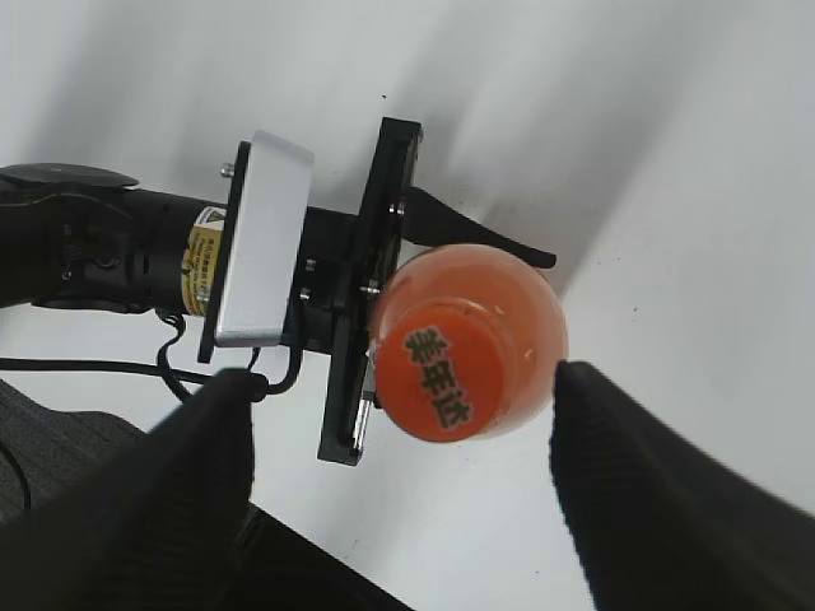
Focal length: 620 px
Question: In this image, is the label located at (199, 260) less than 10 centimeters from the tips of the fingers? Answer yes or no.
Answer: no

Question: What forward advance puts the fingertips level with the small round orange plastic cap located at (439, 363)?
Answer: 0.012 meters

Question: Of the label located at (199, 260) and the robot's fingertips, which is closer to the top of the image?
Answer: the label located at (199, 260)

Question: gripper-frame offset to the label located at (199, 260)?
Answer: left: 0.087 meters; down: 0.032 meters; forward: 0.156 meters

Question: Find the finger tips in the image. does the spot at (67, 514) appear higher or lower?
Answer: lower

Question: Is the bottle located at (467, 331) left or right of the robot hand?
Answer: right

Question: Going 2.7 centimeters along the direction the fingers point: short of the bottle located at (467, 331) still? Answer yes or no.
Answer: no

